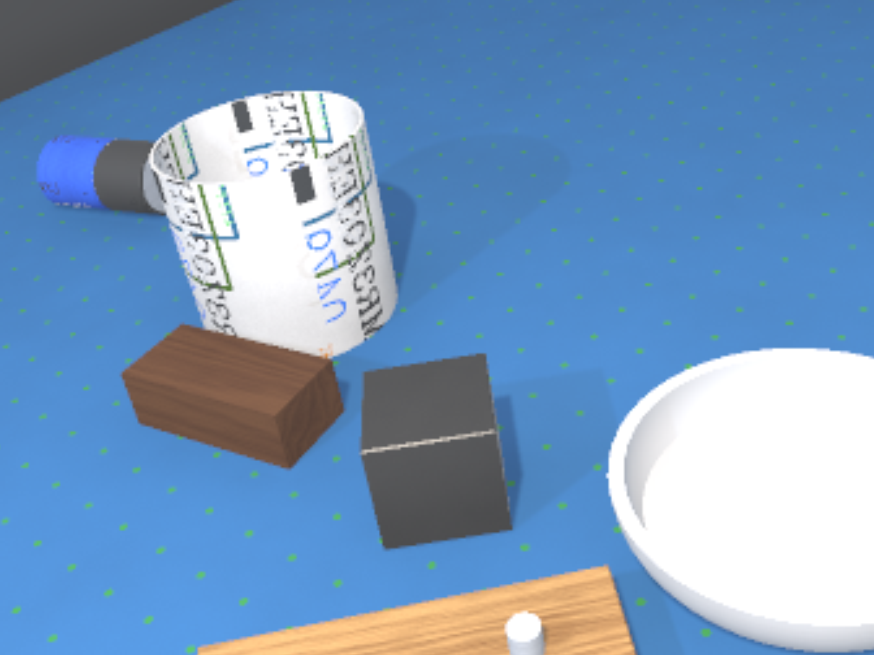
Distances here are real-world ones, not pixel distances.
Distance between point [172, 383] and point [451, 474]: 10.8 cm
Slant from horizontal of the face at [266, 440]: 89 degrees
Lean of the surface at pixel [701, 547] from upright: 90 degrees
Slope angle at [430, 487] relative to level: 90 degrees
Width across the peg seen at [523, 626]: 0.8 cm
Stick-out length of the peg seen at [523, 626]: 0.8 cm
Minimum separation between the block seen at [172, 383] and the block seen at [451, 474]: 2.7 cm
